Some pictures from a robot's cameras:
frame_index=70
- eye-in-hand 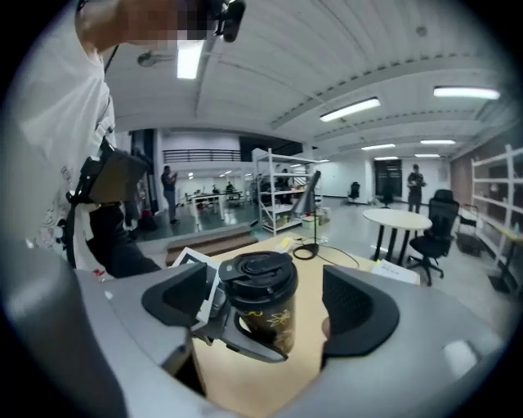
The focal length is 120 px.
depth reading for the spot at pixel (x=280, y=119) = 98.5 inches
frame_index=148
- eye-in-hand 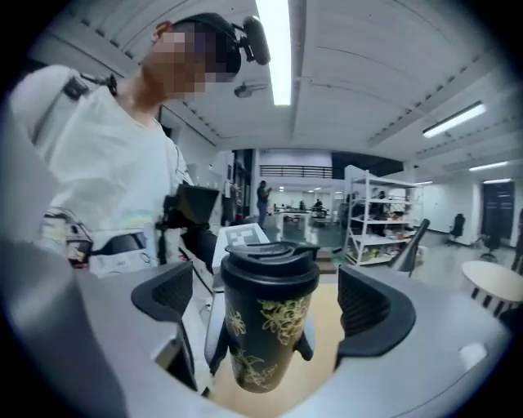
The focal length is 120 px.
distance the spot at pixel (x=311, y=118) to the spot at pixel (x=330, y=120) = 13.7 inches
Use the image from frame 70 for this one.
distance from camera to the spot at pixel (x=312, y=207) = 25.1 inches
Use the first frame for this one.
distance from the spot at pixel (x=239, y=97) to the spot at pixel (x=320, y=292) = 103.6 inches
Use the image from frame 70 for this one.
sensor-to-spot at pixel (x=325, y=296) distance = 2.8 inches
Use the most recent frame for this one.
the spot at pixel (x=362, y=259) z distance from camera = 74.9 inches
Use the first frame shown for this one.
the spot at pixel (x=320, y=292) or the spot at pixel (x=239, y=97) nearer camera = The spot at pixel (x=320, y=292)
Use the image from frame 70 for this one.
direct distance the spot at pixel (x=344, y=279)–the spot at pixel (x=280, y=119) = 127.4 inches
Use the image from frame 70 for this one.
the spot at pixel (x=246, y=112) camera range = 85.0 inches
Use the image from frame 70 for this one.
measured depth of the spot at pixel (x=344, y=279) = 2.1 inches
